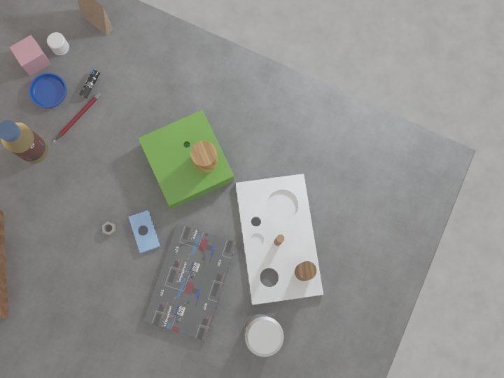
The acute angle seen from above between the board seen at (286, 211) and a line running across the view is 82 deg.
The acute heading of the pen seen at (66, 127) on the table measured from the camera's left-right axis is 50 deg.
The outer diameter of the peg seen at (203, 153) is 4.0 centimeters.
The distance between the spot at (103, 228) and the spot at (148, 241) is 7.5 centimeters.
